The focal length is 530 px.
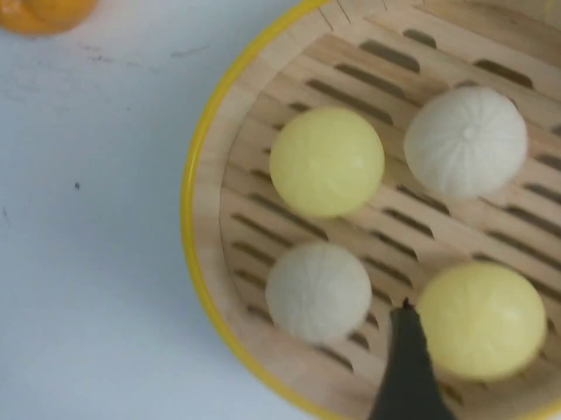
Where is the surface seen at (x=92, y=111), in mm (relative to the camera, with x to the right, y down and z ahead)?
(-120, -63, 350)

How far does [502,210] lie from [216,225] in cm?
14.3

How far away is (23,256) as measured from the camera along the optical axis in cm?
38.0

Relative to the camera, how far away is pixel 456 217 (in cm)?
24.8

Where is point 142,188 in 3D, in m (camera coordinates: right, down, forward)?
(-0.086, -0.014, 0.340)

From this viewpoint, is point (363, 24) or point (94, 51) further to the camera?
point (94, 51)

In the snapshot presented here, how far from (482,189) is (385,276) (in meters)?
0.065

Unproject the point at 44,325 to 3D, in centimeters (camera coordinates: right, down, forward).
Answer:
(-16.3, 8.0, 37.6)

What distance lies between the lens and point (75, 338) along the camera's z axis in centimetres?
36.7

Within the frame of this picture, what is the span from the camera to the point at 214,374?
330 millimetres

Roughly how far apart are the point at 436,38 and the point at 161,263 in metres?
0.208

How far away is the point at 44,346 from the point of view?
377 millimetres

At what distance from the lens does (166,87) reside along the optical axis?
328 millimetres

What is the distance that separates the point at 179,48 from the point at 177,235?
0.113 meters

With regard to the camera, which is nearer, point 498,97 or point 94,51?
point 498,97

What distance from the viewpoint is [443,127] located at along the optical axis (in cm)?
21.9

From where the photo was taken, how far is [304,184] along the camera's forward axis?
0.237 meters

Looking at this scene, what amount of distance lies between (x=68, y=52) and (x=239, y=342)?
224 mm

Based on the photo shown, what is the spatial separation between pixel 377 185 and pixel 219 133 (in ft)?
0.272

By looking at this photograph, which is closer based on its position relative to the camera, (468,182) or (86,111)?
(468,182)

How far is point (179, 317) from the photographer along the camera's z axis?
0.337 meters
